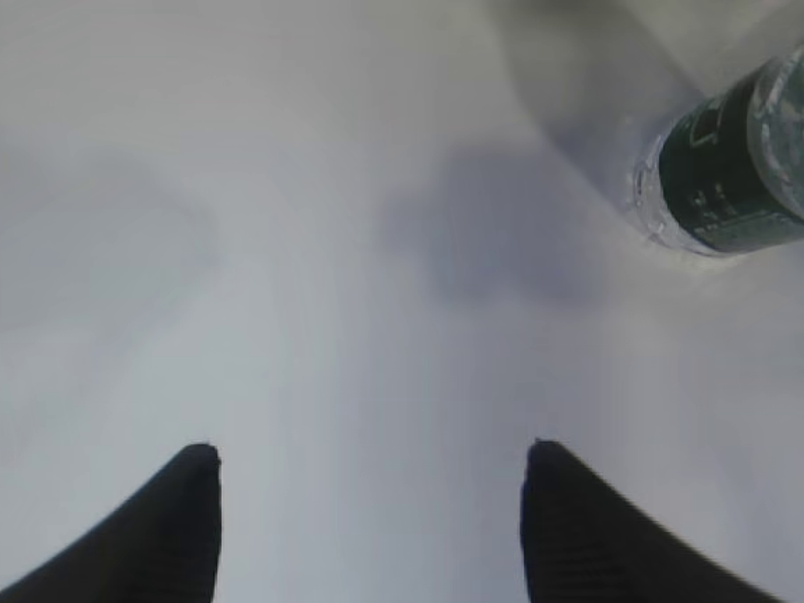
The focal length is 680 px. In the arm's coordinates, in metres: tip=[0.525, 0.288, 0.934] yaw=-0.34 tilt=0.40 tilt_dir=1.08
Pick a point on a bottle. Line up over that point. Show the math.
Bottle: at (735, 173)
Where the gripper would land: (342, 402)
Error right in the picture ≈ 0.119 m
Error up in the picture ≈ 0.078 m
Picture right, in the arm's axes = (cos(yaw), sin(yaw)) = (cos(-0.34), sin(-0.34)) = (0.943, -0.333)
Picture up, in the arm's axes = (-sin(yaw), cos(yaw)) = (0.333, 0.943)
Move = error right × picture right + error up × picture up = 0.119 × (0.943, -0.333) + 0.078 × (0.333, 0.943) = (0.138, 0.034) m
Goal = tip + move = (0.525, 0.288) + (0.138, 0.034) = (0.663, 0.322) m
Length of the move = √(0.138² + 0.034²) = 0.142 m
Lined up to begin with (within 0.02 m)? 0.142 ≥ 0.02, so no
